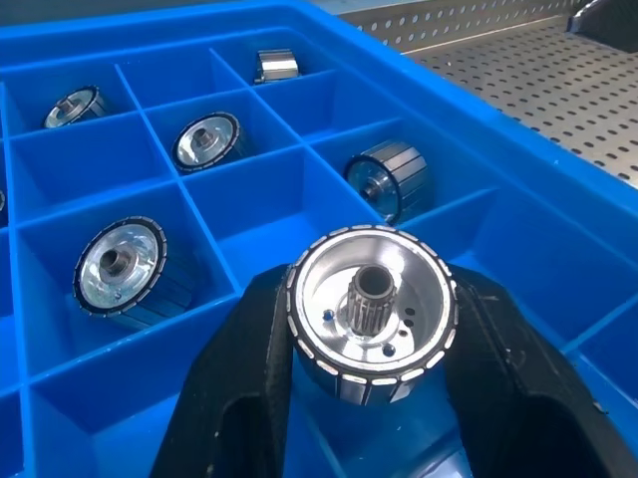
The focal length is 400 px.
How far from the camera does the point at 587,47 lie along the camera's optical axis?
400mm

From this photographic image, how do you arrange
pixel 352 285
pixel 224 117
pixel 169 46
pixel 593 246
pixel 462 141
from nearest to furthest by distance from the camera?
pixel 352 285, pixel 593 246, pixel 462 141, pixel 224 117, pixel 169 46

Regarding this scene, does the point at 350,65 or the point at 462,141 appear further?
the point at 350,65

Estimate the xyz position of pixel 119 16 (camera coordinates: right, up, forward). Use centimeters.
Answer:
(-10.5, 11.7, 20.0)

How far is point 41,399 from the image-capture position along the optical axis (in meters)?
0.090

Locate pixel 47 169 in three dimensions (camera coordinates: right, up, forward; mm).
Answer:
(-115, 30, 161)

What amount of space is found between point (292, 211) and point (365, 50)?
8.9 cm

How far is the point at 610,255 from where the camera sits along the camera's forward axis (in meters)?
0.118

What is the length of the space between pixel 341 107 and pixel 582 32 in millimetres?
390

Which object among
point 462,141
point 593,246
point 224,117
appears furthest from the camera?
point 224,117

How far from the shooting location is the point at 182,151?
174 mm

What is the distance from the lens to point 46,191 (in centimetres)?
16.4

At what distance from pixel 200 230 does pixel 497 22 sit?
0.429m

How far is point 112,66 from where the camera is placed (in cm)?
19.9

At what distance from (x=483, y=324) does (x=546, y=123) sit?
0.272 metres

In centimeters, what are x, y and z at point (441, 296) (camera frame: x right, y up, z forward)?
(2.6, -1.2, 8.4)

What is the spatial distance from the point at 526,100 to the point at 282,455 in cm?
32.8

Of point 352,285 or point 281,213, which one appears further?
point 281,213

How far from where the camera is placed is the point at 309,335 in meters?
0.082

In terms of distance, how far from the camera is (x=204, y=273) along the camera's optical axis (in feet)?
0.458

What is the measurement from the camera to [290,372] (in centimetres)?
8.9

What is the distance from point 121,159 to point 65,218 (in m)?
0.058

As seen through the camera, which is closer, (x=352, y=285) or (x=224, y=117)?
(x=352, y=285)
